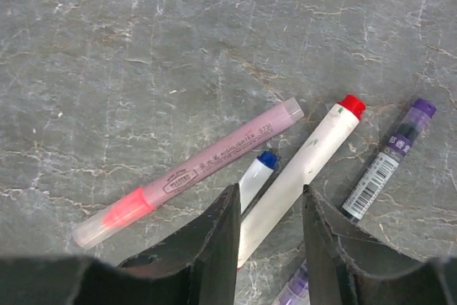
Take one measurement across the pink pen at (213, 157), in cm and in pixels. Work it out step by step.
Real span ≈ 11.8 cm
Edges: (75, 241), (298, 106)
Span in pixels = √((298 - 75)² + (241 - 106)²) = 261 px
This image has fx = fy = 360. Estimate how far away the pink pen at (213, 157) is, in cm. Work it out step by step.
Distance from the camera = focal length × real span / span in pixels = 360 × 11.8 / 261 = 16.3 cm
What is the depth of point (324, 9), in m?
0.163
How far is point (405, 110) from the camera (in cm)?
16.3
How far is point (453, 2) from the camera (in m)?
0.158
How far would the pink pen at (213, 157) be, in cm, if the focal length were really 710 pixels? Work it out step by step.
Distance from the camera = focal length × real span / span in pixels = 710 × 11.8 / 261 = 32.1 cm
